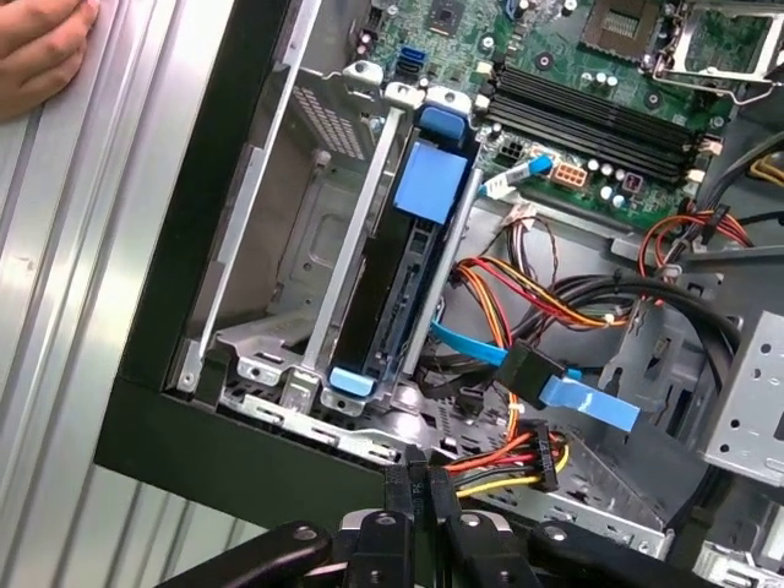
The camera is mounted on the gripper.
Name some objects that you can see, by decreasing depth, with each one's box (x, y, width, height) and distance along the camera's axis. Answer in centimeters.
1. green motherboard: [368, 0, 399, 229], 32.1 cm
2. black RAM slot: [489, 69, 210, 116], 31.9 cm
3. multicolored wire bundle: [507, 217, 53, 71], 31.7 cm
4. multicolored wire bundle: [637, 211, 116, 66], 28.4 cm
5. multicolored wire bundle: [454, 263, 65, 179], 27.8 cm
6. multicolored wire bundle: [457, 256, 168, 72], 27.0 cm
7. multicolored wire bundle: [446, 432, 124, 67], 16.9 cm

